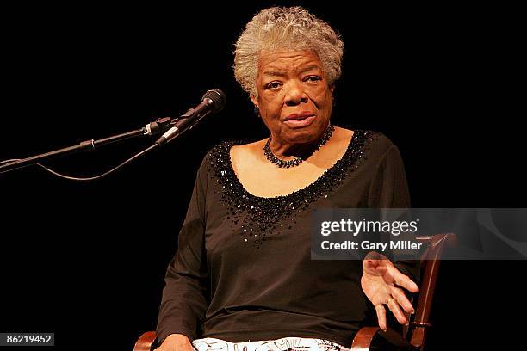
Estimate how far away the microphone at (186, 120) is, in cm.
477.0
